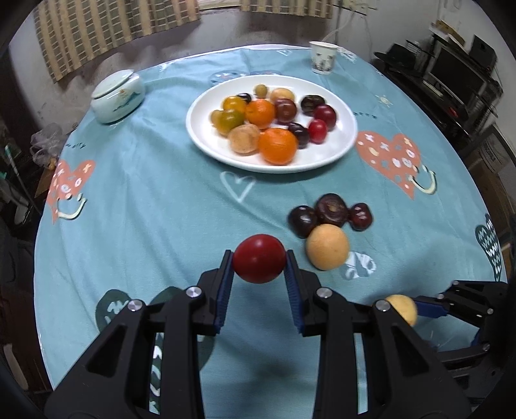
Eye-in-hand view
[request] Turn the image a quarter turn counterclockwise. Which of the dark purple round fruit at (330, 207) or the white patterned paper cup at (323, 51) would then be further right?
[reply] The dark purple round fruit
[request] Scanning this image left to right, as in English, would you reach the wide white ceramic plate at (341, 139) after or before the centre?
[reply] After
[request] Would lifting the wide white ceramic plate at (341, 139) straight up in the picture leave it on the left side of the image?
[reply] No
